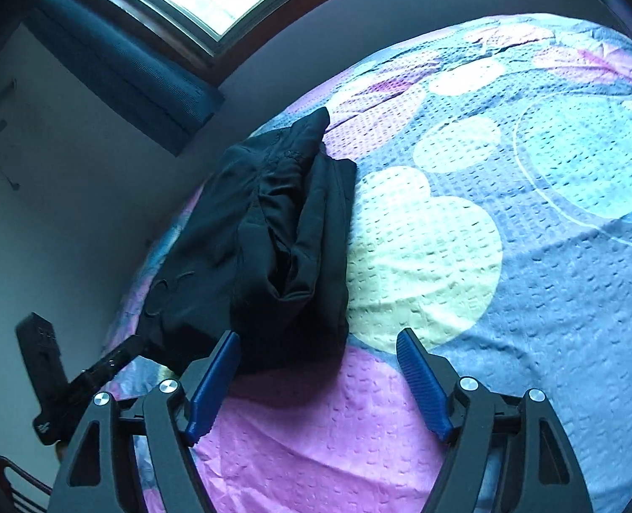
Input: Estimate the camera's range to the garment at (271,253). (Unit: cm) Round it. Number only.
Output: 11
Input: From this vantage point, how far off is the spot at pixel (309,100) (cm)? Round it. Number only.
Output: 45
Input: The spot at pixel (239,290) to the garment at (271,253), how far (cm)? Round it. Number only.
Output: 2
Input: In this picture, how far from the camera is the spot at pixel (239,290) (cm)? Round it. Number only.
Output: 10
Input: The spot at pixel (363,358) to the spot at pixel (266,218), how far (cm)? Round it. Number only.
Output: 10
Input: Estimate depth: the spot at pixel (206,440). (Unit: cm) Round it. Number only.
Output: 14
